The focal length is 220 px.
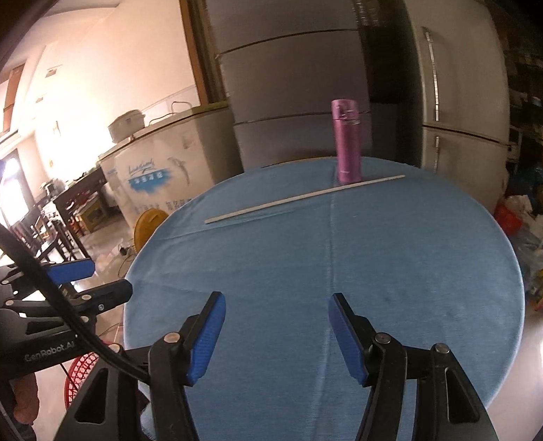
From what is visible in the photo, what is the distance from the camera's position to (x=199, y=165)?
3.529 feet

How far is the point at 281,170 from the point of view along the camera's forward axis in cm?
70.3

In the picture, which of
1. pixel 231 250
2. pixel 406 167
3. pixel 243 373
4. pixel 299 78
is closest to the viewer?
pixel 243 373

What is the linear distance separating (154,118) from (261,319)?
6.706ft

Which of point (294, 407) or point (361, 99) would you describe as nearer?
point (294, 407)

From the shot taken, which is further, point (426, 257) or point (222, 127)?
point (222, 127)

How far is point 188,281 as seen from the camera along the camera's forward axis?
1.107 ft

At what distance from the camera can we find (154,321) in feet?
0.89

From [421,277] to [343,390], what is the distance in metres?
0.20

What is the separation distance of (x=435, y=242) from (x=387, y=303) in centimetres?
17.3

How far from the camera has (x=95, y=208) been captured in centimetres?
243.3

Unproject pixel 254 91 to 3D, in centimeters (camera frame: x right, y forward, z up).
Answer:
(-6.9, 73.7, 51.4)

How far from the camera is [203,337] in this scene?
7.6 centimetres

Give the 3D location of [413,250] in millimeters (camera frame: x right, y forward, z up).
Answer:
(236, 297, -45)

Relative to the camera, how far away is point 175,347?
0.07 m

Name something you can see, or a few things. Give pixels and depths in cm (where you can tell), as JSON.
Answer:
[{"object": "grey fridge", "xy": [457, 90]}, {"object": "purple flask", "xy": [347, 141], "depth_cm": 47.0}, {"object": "long thin white stick", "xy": [302, 197], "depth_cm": 51.0}, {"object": "red mesh basket", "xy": [81, 372]}, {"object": "white chest freezer", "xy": [156, 167], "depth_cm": 115.0}, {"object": "blue cloth", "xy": [342, 258], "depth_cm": 31.9}]

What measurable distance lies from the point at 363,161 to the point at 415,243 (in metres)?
0.44

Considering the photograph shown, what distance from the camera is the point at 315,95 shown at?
690 millimetres
